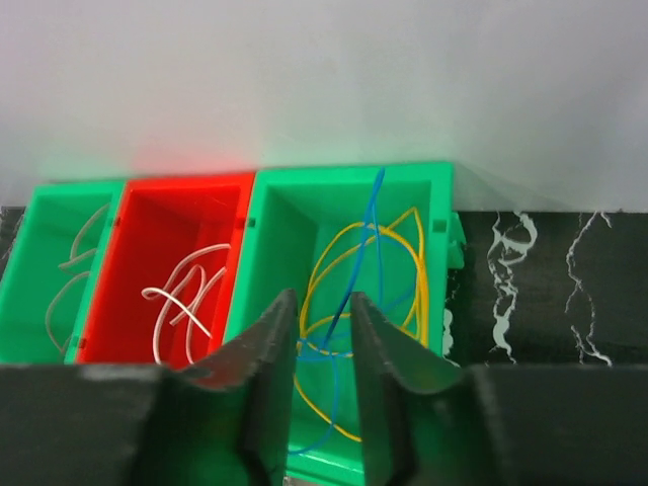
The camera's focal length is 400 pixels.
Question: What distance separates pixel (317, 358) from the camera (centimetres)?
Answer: 27.2

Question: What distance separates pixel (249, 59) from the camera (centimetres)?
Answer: 15.5

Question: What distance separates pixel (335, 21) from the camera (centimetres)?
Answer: 13.0

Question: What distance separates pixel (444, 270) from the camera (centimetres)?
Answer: 18.5

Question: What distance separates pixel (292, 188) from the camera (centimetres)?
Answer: 24.3

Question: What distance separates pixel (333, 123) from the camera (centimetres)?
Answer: 19.0

